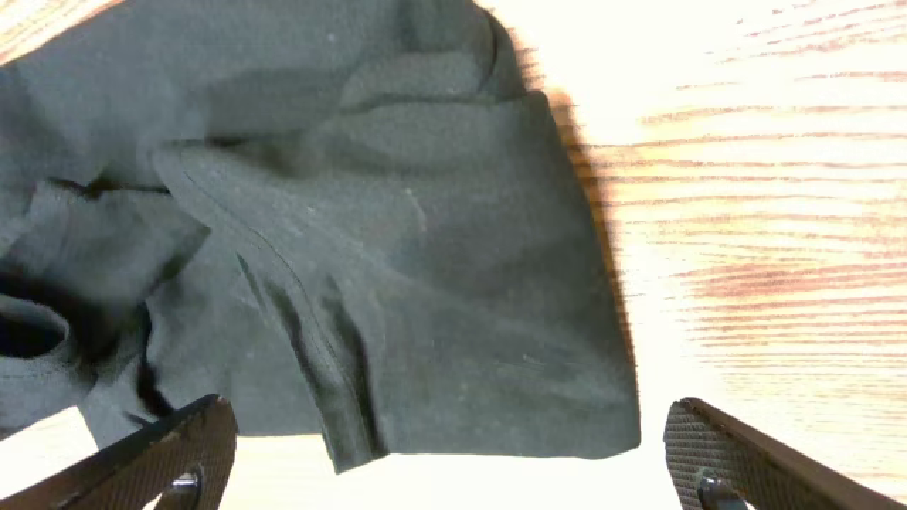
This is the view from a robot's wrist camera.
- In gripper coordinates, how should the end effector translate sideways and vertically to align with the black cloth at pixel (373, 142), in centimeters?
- Left by 3.2 centimeters, up by 3.4 centimeters.
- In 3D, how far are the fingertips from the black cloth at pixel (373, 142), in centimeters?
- Approximately 12.6 centimeters.
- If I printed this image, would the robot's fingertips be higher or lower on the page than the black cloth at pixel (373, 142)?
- Lower.
